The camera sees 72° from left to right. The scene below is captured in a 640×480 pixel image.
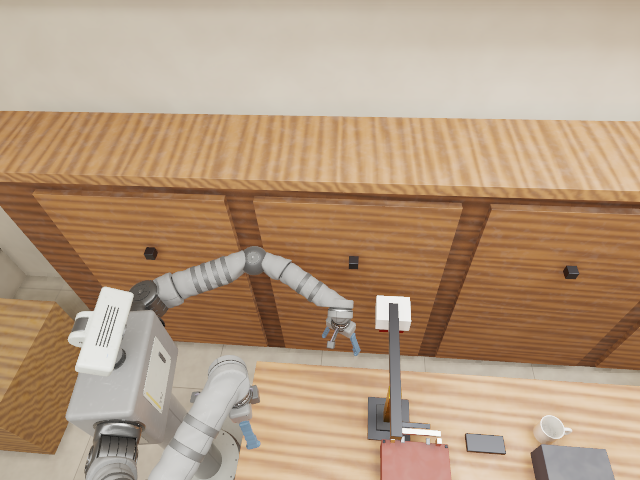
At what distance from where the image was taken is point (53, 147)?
1.682m

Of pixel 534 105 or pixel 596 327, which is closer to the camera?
pixel 534 105

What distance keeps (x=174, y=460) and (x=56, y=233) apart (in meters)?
1.491

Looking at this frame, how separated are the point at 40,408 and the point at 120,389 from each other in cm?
139.8

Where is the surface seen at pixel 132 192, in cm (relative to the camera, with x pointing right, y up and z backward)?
(-71.9, 18.2, -167.9)

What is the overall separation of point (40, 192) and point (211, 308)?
0.943m

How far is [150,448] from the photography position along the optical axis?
90.41 inches

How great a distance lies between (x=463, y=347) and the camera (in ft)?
7.761

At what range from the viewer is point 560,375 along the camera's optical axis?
2.456m

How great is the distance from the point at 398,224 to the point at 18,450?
228.5 centimetres

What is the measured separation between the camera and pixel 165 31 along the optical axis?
1.614 metres

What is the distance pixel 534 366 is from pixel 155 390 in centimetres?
210.9

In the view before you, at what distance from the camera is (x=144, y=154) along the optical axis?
163.3 cm

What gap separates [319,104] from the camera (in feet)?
5.893

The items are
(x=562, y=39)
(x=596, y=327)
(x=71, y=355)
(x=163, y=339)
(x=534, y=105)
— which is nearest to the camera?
(x=163, y=339)

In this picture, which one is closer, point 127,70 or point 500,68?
point 500,68

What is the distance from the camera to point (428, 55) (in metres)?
1.599

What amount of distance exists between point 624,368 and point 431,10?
2.163 metres

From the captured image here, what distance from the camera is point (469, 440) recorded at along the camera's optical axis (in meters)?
1.518

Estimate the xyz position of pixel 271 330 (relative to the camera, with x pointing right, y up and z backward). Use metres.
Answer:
(-0.273, -0.510, -2.468)

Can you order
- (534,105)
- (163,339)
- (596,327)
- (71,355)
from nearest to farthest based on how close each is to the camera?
(163,339)
(534,105)
(596,327)
(71,355)

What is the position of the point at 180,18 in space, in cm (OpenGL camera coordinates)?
(-50.1, 79.5, -157.2)
